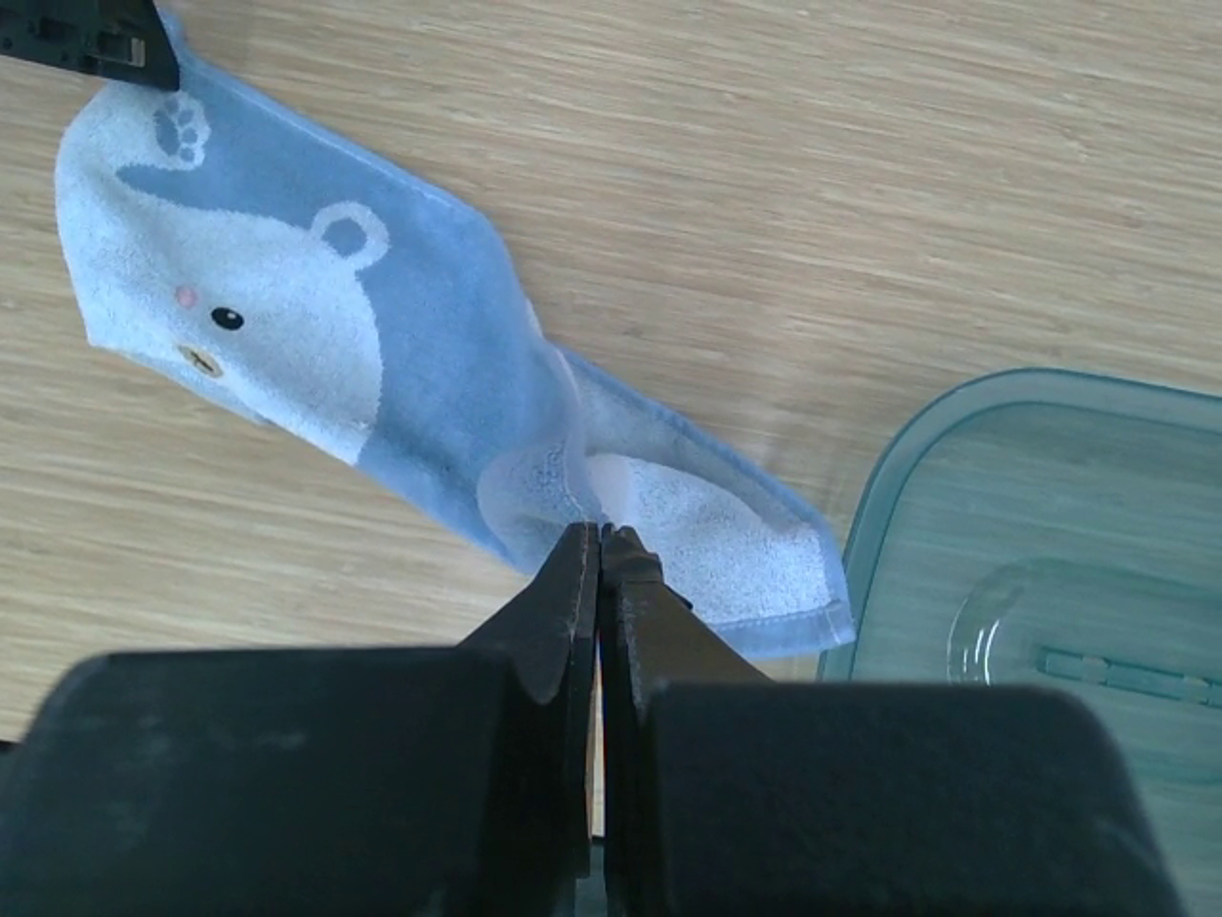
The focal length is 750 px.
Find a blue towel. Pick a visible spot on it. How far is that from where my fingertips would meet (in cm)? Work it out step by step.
Where the fingertips would meet: at (599, 548), depth ~ 14.9 cm
Blue towel: at (256, 258), depth ~ 34.9 cm
Forward = object depth - fingertip depth = 34.9 - 14.9 = 20.0 cm
Right of the fingertips ~ -16.5 cm
Down from the fingertips ~ -11.1 cm
Straight-line distance = sqrt(forward**2 + right**2 + down**2) = sqrt(20.0**2 + (-16.5)**2 + (-11.1)**2) = 28.2 cm
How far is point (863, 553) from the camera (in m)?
0.30
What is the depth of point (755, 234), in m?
0.37
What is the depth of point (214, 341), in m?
0.34
